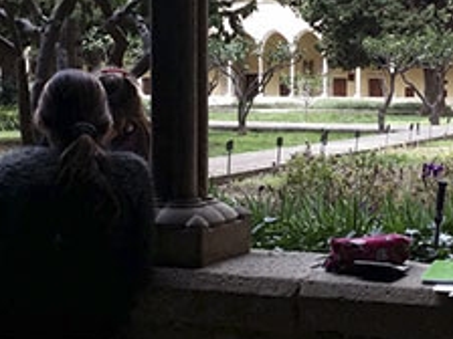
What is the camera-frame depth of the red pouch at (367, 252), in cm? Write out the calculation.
Opposite edges: (327, 255), (410, 248)
True size parallel to the image plane ≈ 22.9 cm
Apparent size = √((410 − 327)² + (255 − 248)²) = 83 px
Focal length ≈ 960 px
Distance = focal length × true size / apparent size = 960 × 22.9 / 83 = 264.9 cm
